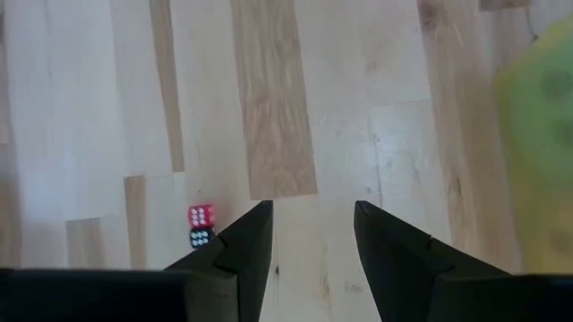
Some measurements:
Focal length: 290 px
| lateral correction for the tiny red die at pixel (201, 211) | left |
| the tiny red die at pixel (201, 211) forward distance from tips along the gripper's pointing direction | 3 in |
